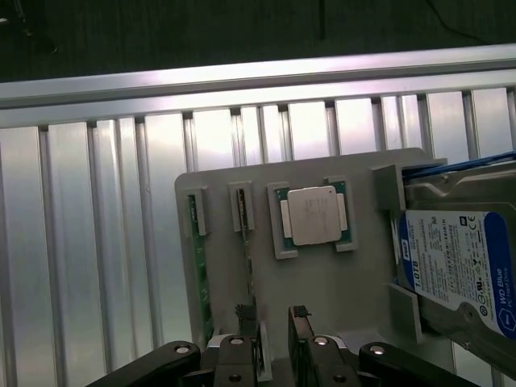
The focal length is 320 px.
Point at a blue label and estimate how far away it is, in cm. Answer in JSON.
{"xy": [405, 257], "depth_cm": 23.3}
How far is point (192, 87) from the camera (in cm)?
26.5
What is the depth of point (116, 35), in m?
1.112
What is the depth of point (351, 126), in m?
0.267
